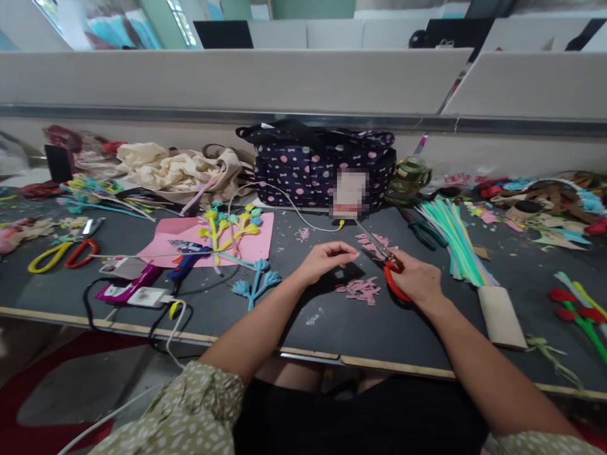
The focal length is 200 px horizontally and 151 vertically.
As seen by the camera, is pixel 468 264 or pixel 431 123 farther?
pixel 431 123

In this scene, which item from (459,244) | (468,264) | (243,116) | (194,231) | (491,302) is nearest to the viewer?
(491,302)

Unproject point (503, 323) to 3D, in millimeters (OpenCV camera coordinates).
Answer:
(336, 214, 304)

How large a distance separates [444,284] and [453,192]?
0.36 metres

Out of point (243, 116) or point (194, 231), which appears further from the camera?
point (243, 116)

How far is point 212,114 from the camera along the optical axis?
27.89 inches

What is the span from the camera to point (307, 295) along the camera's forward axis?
0.39 meters

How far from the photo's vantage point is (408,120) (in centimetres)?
44.1

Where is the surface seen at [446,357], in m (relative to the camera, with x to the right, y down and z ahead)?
(0.229, 0.277, 0.299)

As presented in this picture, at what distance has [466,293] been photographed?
37.0 centimetres

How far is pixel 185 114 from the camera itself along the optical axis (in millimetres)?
723

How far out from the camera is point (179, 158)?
1.978ft

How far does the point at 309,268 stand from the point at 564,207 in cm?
76.0

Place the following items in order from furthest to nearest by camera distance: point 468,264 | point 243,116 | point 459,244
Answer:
point 243,116, point 459,244, point 468,264

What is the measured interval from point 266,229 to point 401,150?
0.71m

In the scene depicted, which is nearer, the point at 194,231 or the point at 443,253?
the point at 443,253

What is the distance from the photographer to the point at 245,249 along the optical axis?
0.50 meters

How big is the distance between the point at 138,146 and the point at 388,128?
2.147 feet

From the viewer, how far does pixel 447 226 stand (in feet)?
1.53

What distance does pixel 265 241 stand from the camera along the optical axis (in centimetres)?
51.7

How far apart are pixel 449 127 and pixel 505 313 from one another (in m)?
0.52

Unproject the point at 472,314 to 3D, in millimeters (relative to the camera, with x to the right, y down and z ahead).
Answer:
(315, 216, 342)

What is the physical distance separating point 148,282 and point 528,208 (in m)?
0.96
